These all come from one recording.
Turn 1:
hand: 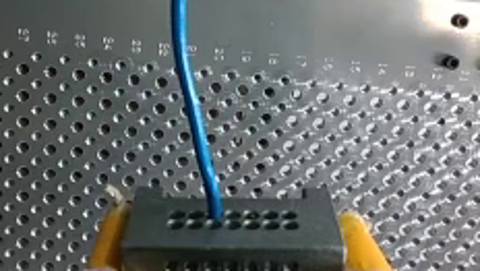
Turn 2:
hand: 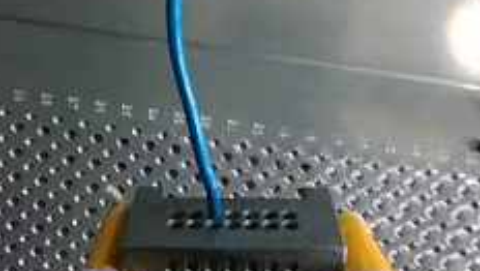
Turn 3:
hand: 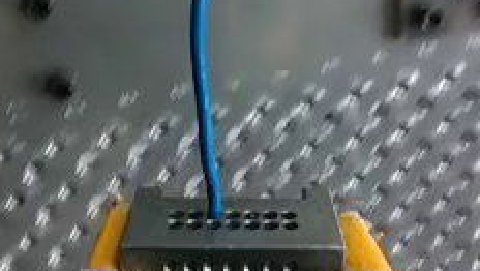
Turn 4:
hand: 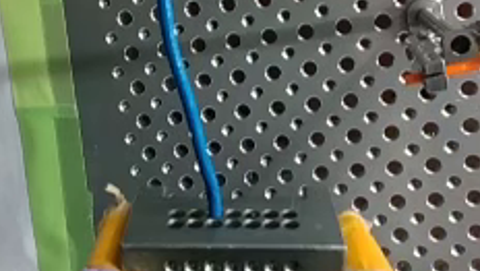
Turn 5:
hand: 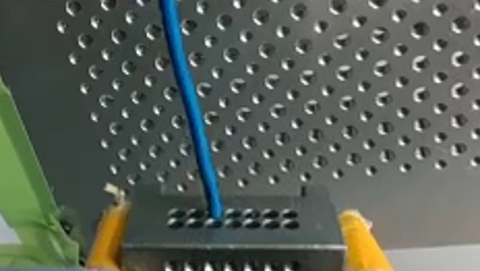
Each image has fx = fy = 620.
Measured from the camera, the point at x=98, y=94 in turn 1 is 45.5 cm away.
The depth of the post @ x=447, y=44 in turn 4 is 20.9 cm.
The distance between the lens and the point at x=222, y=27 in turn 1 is 44.4 cm.
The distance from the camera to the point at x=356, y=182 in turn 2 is 47.5 cm.
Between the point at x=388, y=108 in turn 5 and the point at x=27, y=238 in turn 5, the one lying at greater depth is the point at x=27, y=238 in turn 5.
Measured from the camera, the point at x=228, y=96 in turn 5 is 36.1 cm away.
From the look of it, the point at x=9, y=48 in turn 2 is 45.2 cm from the camera.
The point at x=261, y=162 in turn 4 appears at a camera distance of 35.9 cm.
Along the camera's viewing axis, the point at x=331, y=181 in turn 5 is 39.0 cm out.
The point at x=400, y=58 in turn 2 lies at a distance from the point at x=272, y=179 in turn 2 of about 12.9 cm.
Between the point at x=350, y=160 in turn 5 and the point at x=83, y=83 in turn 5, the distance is 16.8 cm.
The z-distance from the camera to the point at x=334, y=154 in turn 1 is 47.5 cm.
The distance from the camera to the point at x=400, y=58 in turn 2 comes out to 45.0 cm.
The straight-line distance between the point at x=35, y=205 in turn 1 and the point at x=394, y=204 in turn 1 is 27.9 cm.
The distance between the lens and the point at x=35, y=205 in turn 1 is 48.1 cm.
